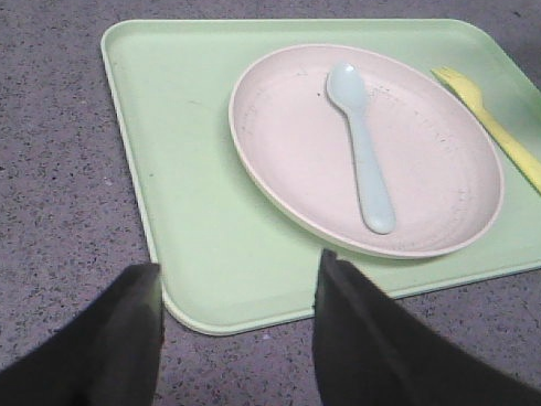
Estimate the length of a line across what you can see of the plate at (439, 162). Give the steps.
Physical size ≈ 19.6 cm
Edges: (234, 86), (496, 217)
Apparent size = √((496 − 234)² + (217 − 86)²) = 293 px
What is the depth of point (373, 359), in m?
0.084
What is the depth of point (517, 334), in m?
0.338
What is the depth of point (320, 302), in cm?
11.3
